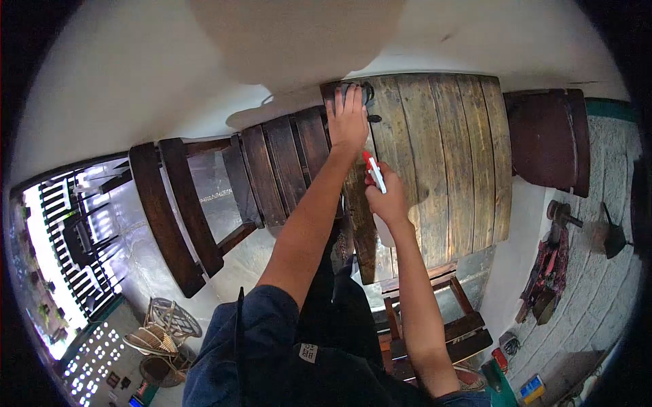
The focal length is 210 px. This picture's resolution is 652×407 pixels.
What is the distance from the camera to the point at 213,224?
1319 mm

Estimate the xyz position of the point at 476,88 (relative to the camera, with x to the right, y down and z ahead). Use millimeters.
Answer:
(450, -361, 441)

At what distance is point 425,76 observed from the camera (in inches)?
17.43

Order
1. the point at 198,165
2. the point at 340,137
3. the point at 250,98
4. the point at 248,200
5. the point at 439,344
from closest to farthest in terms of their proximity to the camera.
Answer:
the point at 439,344 → the point at 340,137 → the point at 250,98 → the point at 248,200 → the point at 198,165

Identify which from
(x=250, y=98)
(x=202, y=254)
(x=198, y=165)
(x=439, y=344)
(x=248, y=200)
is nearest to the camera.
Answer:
(x=439, y=344)

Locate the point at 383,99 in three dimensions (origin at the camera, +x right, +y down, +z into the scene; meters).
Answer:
(0.138, -0.273, 0.468)

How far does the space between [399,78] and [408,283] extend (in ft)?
1.582

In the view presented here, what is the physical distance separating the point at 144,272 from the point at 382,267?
255.5 cm

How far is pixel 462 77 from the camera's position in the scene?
1.426ft

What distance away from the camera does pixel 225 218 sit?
1.312m

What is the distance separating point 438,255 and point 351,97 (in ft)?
1.775

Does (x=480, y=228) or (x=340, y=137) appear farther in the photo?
(x=480, y=228)

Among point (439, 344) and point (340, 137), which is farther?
point (340, 137)

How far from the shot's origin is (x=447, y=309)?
156.5 centimetres

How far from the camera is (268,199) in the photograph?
0.863m

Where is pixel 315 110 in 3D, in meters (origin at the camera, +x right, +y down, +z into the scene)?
(-0.056, -0.368, 0.739)

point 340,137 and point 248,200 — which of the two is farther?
point 248,200

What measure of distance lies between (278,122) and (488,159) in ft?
2.511

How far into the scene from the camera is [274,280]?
0.242 meters

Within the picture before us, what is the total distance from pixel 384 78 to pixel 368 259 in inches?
20.21

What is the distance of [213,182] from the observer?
1.233 m

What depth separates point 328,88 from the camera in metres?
0.457

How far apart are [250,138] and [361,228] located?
0.580 metres
